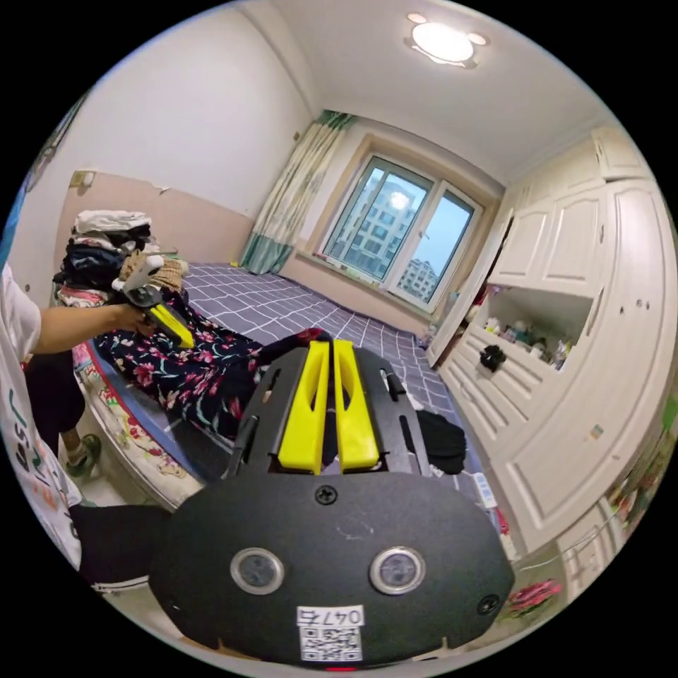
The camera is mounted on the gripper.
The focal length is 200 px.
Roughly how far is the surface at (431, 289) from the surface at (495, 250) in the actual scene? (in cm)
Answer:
roughly 106.1 cm
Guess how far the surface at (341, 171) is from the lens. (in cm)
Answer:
roughly 191.3 cm
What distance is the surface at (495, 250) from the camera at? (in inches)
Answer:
roughly 54.8 in
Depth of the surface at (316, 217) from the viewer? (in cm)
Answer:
roughly 216.3 cm
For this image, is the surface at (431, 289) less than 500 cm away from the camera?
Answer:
yes
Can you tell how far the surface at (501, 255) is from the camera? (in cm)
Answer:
roughly 133.2 cm
